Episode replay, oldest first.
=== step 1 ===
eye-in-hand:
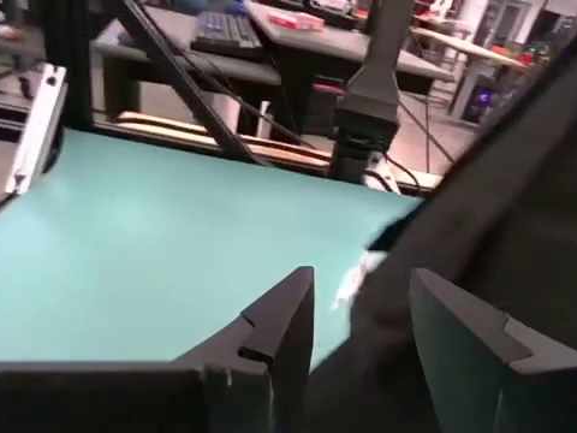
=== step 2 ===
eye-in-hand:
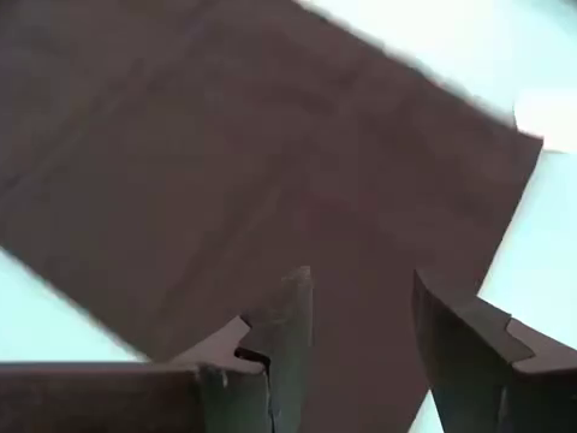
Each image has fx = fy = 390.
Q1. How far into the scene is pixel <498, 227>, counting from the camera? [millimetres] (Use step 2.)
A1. 198

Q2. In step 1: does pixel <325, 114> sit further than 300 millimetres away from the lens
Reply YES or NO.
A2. YES

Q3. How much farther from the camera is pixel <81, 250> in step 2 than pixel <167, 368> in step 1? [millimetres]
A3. 171

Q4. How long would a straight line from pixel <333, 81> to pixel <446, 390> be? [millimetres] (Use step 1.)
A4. 516

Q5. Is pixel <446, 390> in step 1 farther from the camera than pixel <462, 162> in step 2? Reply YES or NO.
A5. NO

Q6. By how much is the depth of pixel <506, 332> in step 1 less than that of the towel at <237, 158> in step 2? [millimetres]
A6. 158

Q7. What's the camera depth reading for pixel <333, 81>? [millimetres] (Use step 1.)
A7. 541

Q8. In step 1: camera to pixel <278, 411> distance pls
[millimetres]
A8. 63

